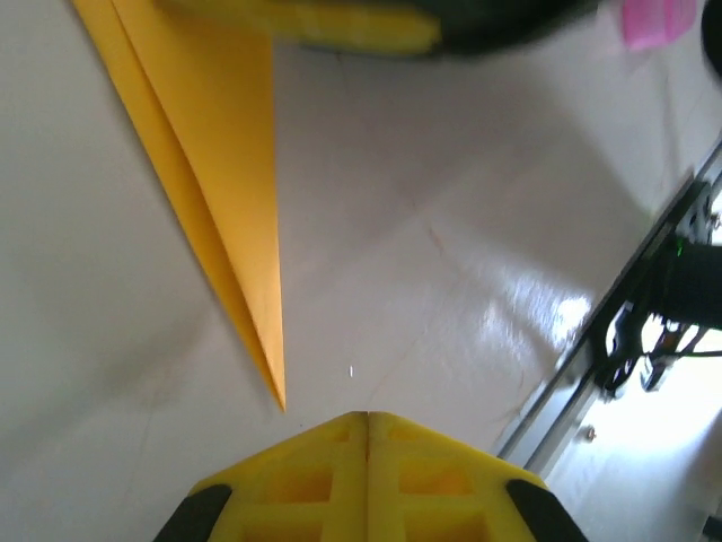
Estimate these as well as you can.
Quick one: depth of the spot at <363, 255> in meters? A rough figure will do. About 0.15 metres from the camera.
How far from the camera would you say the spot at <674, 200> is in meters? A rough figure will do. Estimated at 0.34 metres.
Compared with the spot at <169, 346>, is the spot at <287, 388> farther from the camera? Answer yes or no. yes
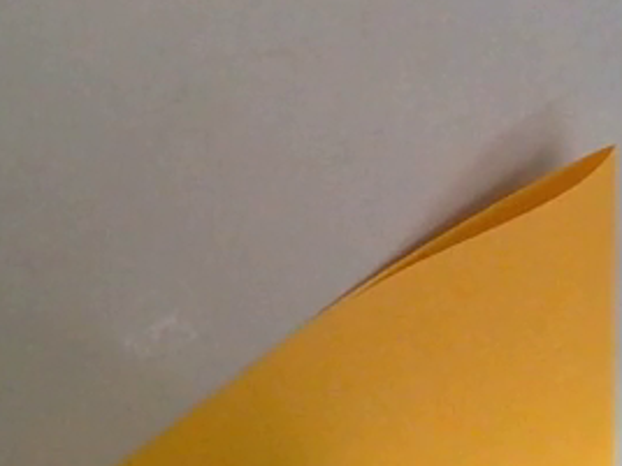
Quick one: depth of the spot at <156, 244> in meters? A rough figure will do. About 0.07 metres from the camera.
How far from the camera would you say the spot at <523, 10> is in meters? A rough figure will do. Estimated at 0.09 metres.
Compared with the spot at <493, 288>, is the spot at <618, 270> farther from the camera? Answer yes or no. yes
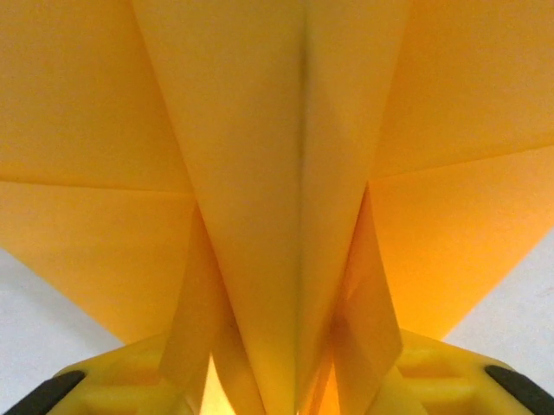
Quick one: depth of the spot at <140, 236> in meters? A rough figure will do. About 0.09 metres from the camera.
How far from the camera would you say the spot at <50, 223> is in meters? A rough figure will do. Estimated at 0.09 metres.
